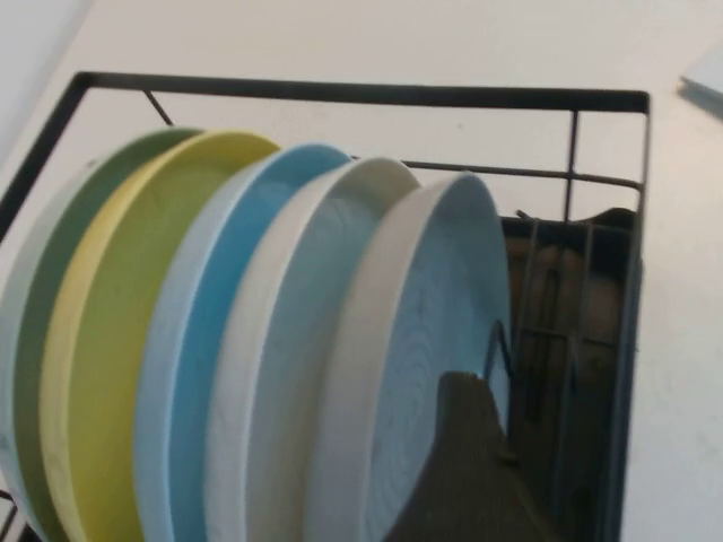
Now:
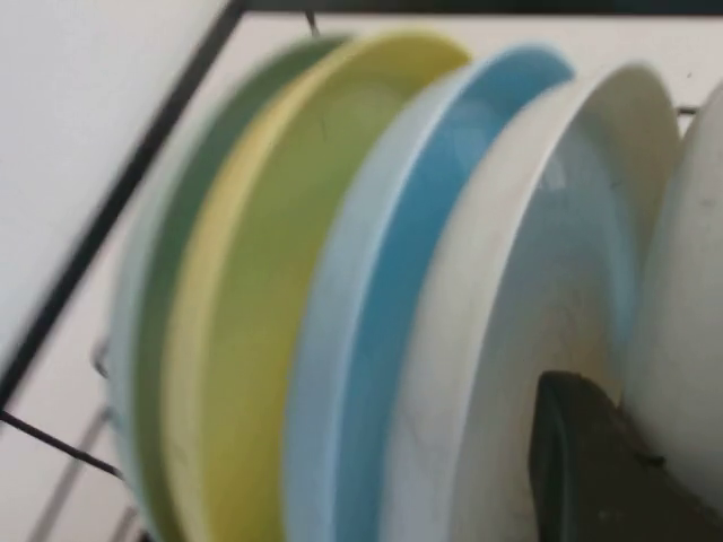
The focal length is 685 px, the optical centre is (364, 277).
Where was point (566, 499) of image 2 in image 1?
on the gripper
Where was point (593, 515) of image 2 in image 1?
on the gripper
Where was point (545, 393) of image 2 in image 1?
on the gripper
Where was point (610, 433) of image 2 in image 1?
on the gripper
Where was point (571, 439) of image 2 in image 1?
on the gripper
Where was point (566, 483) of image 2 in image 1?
on the gripper
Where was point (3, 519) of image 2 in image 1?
out of view
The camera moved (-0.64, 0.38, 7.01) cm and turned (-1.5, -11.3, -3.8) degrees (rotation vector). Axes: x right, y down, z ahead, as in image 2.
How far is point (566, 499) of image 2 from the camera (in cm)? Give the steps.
Match in image 1: it moves with the camera, so can't triangulate
Depth: about 7.5 cm
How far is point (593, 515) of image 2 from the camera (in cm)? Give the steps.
Match in image 1: it moves with the camera, so can't triangulate
Depth: about 7.0 cm
